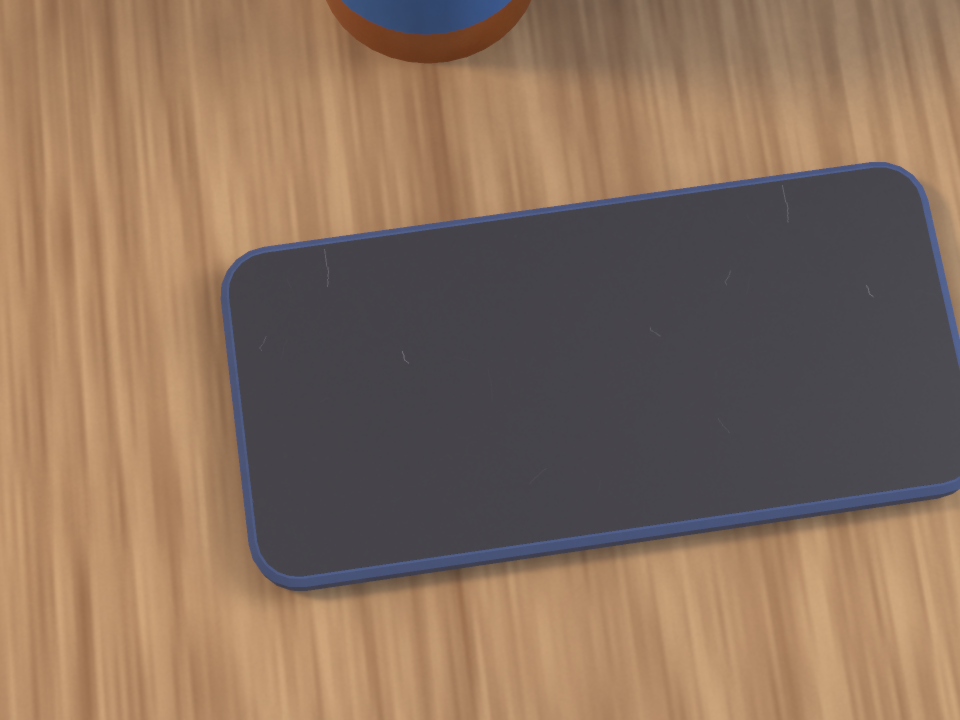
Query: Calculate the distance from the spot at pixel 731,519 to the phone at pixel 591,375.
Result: around 4.2 cm
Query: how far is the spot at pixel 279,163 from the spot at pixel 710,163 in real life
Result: around 9.6 cm
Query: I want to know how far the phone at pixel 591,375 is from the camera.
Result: around 39.3 cm
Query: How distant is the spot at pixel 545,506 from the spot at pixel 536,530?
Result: around 0.5 cm
